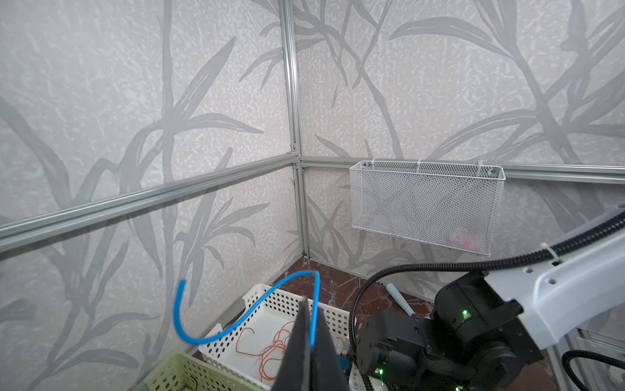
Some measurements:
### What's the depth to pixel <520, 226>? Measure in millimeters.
544 millimeters

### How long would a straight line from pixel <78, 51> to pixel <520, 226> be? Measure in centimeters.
96.9 centimeters

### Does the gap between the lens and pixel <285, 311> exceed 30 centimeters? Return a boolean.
True

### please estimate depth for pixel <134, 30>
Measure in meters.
0.417 meters

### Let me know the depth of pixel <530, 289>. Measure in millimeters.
211 millimeters

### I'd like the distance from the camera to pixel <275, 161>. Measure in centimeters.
74.0 centimeters

